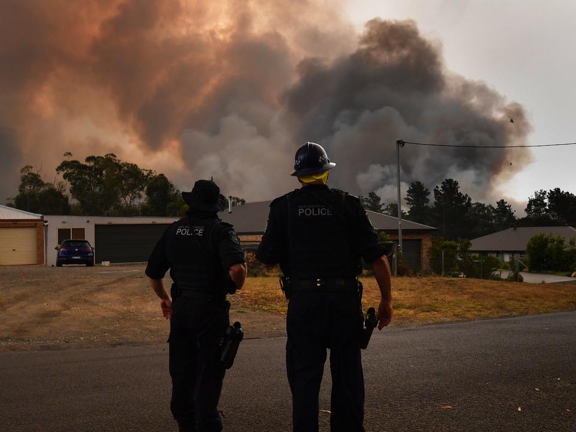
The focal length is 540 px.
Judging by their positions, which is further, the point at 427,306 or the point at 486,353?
the point at 427,306

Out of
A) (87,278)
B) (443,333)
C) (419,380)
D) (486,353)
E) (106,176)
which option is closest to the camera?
(419,380)

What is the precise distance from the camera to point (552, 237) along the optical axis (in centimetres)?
4322

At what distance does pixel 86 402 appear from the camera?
4.83m

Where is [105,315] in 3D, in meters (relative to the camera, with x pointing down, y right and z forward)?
(2.01, -3.70, 11.08)

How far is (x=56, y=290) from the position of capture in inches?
618

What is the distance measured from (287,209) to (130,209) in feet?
235

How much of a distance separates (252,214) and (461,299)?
111 feet

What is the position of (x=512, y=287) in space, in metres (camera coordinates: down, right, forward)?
(2.48, 7.84, 18.80)

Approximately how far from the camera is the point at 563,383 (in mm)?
5378

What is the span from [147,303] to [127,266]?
20.0 meters

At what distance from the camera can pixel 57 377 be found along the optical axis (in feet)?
18.9

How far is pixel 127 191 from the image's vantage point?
70.6 meters

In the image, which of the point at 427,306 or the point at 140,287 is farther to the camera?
the point at 140,287

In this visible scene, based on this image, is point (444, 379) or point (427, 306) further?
point (427, 306)

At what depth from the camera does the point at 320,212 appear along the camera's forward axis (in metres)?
3.39

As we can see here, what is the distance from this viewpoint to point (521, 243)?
62.7 m

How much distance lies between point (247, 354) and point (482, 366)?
9.41 ft

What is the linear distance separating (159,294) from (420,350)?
417 cm

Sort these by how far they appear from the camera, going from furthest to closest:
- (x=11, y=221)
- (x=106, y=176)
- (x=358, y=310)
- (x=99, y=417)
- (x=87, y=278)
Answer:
(x=106, y=176), (x=11, y=221), (x=87, y=278), (x=99, y=417), (x=358, y=310)

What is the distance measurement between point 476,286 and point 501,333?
10.1 m

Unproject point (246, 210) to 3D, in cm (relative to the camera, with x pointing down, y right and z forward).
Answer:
(-54, -385, 5111)

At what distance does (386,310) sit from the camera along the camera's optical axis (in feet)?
11.4
